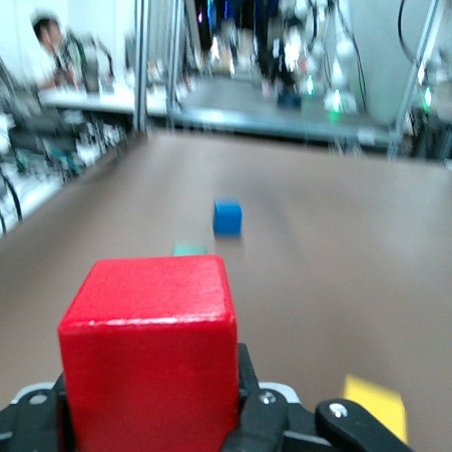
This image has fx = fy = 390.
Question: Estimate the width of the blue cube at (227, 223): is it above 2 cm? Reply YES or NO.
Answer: YES.

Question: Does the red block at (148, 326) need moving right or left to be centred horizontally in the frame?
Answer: Right.

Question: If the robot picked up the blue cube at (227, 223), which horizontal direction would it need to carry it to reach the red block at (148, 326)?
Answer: Left.

